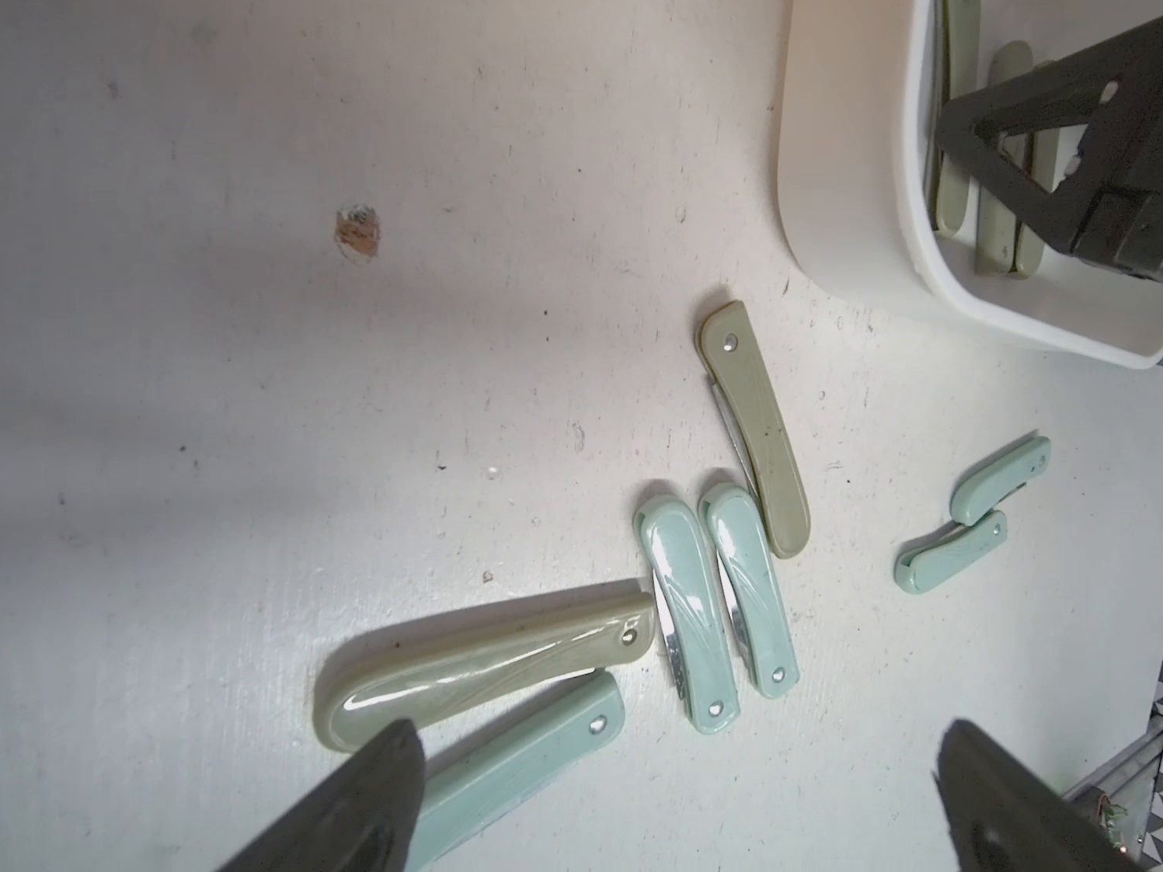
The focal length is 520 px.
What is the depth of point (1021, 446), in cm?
33.6
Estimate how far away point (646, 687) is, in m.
0.20
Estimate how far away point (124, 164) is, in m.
0.11
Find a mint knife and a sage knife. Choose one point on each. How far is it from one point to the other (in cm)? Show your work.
Mint knife: pixel (514, 755), depth ~ 16.9 cm
Sage knife: pixel (481, 666), depth ~ 15.6 cm
Offset in the image plane ~ 3.3 cm
Depth offset = 16.9 - 15.6 = 1.3 cm
Total distance = sqrt(offset in the image plane**2 + depth offset**2) = sqrt(3.3**2 + 1.3**2) = 3.5 cm
